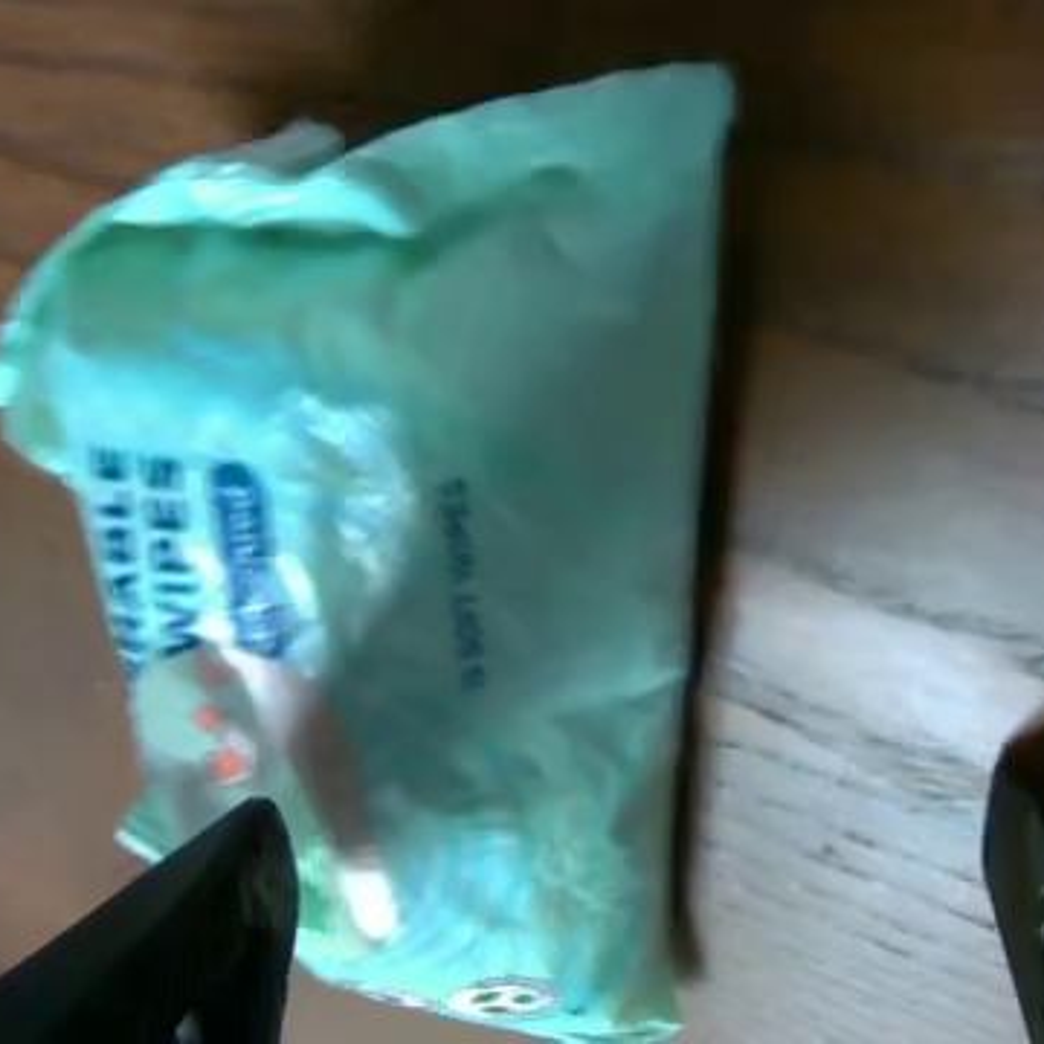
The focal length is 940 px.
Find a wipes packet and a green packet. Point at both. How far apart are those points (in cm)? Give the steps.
Wipes packet: at (424, 494), depth ~ 8.5 cm
Green packet: at (424, 552), depth ~ 8.8 cm
Offset in the image plane ~ 0.5 cm
Depth offset = 8.8 - 8.5 = 0.3 cm
Distance = sqrt(offset in the image plane**2 + depth offset**2) = sqrt(0.5**2 + 0.3**2) = 0.6 cm
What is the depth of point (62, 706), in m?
0.22
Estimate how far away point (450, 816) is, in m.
0.10
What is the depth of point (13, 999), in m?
0.06
